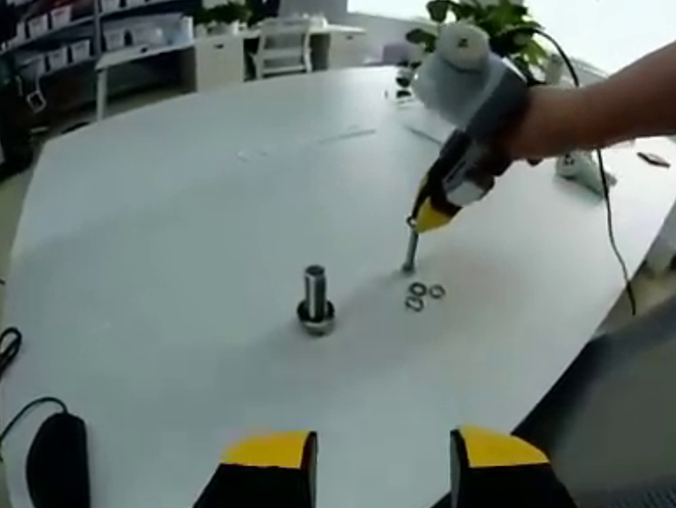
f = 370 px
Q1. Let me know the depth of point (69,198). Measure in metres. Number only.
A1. 0.556

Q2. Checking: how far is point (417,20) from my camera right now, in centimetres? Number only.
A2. 331.0

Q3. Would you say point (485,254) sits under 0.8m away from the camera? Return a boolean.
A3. True

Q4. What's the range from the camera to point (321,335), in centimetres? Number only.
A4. 35.1

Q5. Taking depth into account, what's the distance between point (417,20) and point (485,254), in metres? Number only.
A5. 3.838

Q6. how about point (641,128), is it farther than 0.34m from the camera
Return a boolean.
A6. False

